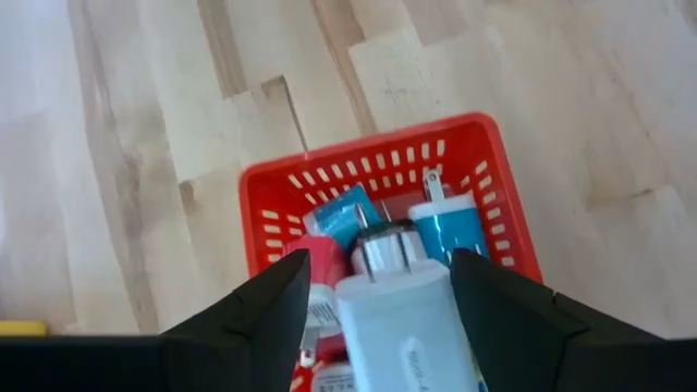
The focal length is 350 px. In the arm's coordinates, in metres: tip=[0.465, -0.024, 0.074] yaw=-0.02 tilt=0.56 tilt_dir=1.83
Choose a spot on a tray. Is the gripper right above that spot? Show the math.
Tray: at (512, 207)
Where the gripper would land: (389, 261)
Offset right in the image ≈ 0.048 m
Offset up in the image ≈ 0.020 m
Image right, in the arm's axes = (cos(yaw), sin(yaw)) = (cos(-0.02), sin(-0.02)) = (1.000, -0.020)
Image up, in the arm's axes = (-sin(yaw), cos(yaw)) = (0.020, 1.000)
Move = offset right × image right + offset up × image up = 0.048 × (1.000, -0.020) + 0.020 × (0.020, 1.000) = (0.048, 0.019) m
New position = tip + move = (0.465, -0.024) + (0.048, 0.019) = (0.513, -0.005) m
Length of the move = √(0.048² + 0.019²) = 0.052 m
Lined up (within 0.02 m)? 0.052 ≥ 0.02, so no
